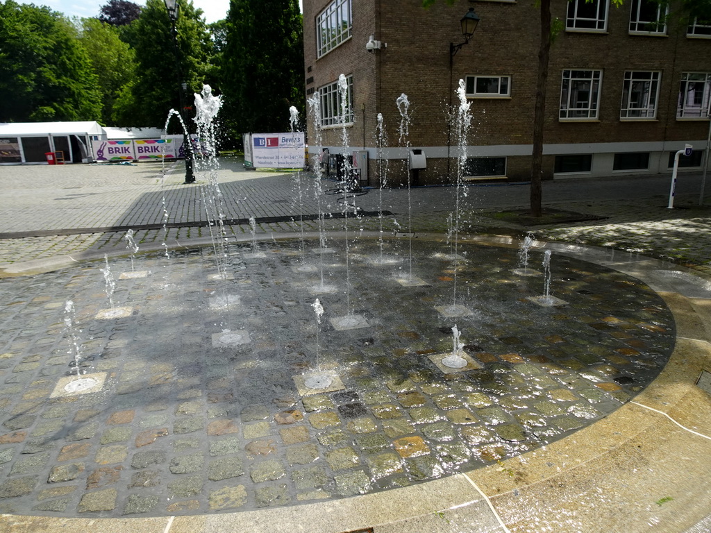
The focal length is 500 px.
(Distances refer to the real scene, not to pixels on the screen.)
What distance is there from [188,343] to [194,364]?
0.51 m

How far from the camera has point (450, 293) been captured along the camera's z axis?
6137 millimetres

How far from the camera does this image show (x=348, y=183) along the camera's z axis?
60.7 feet

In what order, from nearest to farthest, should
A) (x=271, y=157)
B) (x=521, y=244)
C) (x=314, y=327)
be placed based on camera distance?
(x=314, y=327) → (x=521, y=244) → (x=271, y=157)

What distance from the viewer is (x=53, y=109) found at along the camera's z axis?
161ft

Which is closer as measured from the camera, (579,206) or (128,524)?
(128,524)

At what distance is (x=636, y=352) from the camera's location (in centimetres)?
442

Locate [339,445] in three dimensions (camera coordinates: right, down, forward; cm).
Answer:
(-10, 114, 317)

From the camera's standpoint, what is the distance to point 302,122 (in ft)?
126

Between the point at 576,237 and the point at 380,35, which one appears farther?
the point at 380,35

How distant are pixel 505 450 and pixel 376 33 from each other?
54.5 ft

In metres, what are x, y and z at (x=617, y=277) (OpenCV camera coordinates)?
(3.60, 0.15, 6.80)

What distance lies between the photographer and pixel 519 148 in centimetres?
1931

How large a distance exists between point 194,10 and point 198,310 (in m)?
51.3

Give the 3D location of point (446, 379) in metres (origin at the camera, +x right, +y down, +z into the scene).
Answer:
(0.74, 0.91, 3.99)

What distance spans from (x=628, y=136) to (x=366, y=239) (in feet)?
55.2

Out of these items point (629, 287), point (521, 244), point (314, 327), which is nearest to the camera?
point (314, 327)

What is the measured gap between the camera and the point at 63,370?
4270 millimetres

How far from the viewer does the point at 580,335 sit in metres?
4.82

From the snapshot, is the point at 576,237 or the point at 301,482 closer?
the point at 301,482

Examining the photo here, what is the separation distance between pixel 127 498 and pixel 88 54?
2805 inches

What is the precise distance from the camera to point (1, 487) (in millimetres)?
2822

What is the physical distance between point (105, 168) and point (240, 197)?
69.1 feet
